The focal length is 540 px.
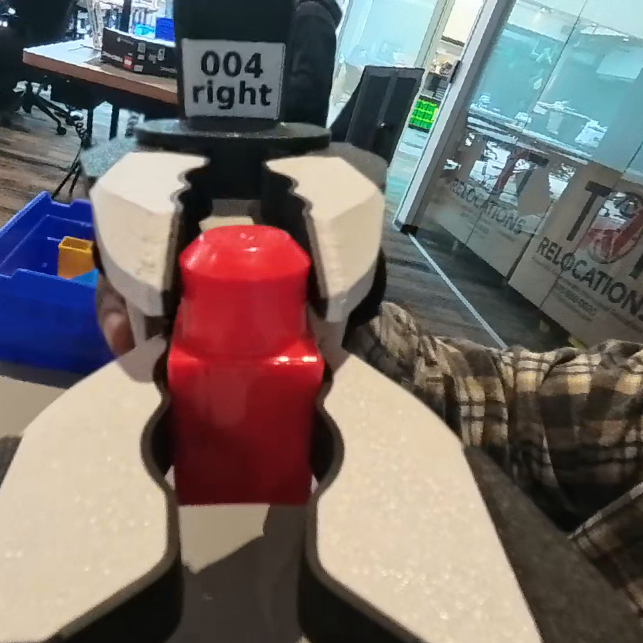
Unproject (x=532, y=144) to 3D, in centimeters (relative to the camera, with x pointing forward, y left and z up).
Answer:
(344.0, -115.8, 96.8)

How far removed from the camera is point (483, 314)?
3278 mm

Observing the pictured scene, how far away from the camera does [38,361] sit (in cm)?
47.2

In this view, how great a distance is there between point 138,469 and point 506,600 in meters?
0.056

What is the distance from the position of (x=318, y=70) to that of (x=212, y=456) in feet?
6.221

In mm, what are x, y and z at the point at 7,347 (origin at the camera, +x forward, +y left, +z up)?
(459, 291, -25)

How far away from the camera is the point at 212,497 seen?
11.5 cm

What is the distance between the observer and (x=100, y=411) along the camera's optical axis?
0.305ft

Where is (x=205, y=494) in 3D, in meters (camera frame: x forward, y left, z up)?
(0.114, 0.027, -0.039)

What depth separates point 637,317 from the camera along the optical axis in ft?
8.321

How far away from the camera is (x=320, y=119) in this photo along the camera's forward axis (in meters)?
1.948

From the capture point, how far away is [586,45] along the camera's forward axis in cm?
313.4

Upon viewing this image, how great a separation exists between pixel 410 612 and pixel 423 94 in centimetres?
530.9

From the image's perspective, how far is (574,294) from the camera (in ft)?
9.509

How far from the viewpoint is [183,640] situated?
0.296 metres
